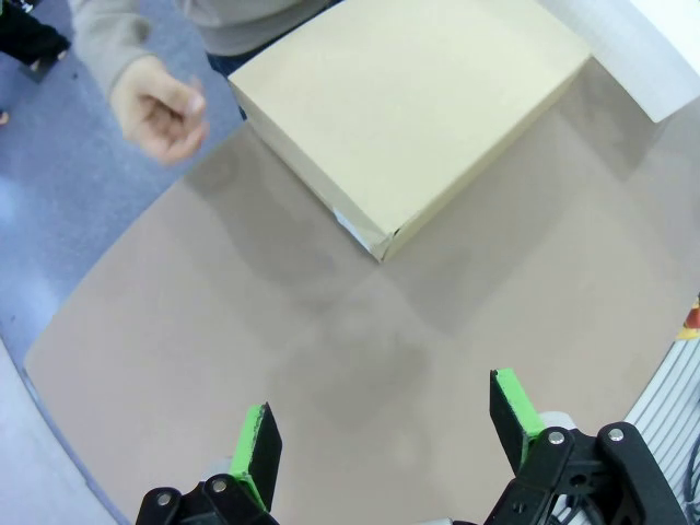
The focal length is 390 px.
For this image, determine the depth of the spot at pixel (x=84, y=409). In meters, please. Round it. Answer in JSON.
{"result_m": 0.39}
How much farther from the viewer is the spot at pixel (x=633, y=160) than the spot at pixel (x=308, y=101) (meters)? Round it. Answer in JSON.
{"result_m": 0.14}
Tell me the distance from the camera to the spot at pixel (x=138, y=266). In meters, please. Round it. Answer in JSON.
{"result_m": 0.42}
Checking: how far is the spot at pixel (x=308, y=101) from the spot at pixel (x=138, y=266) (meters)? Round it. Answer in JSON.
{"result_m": 0.27}
